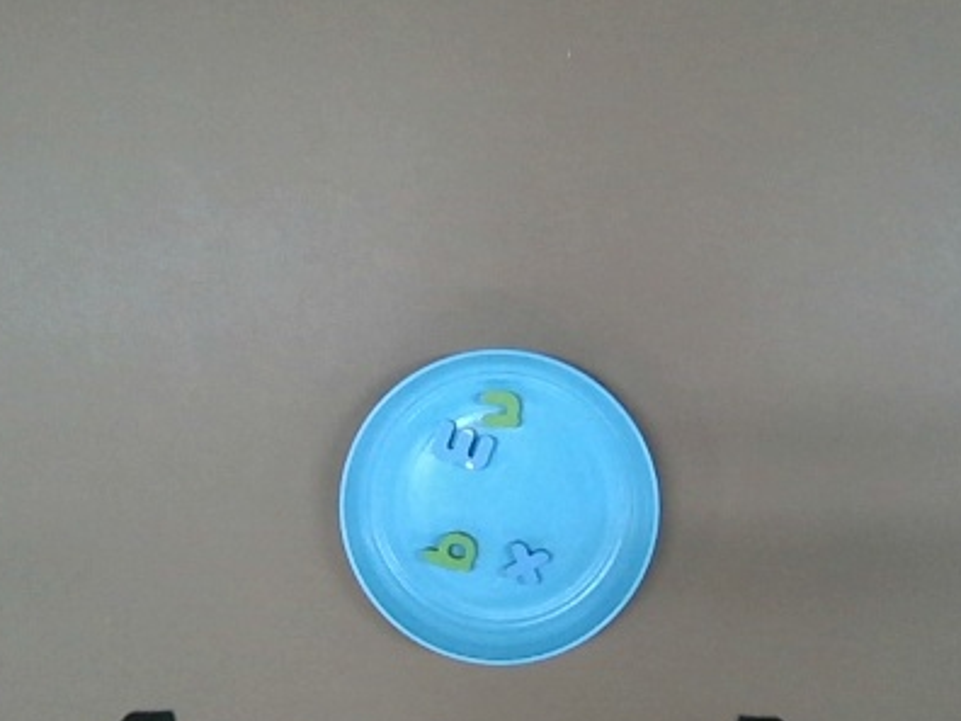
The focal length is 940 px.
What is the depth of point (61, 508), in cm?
61.8
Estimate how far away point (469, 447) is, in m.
0.608
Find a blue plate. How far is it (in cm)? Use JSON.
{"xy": [498, 489], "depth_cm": 61.0}
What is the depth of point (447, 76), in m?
0.595
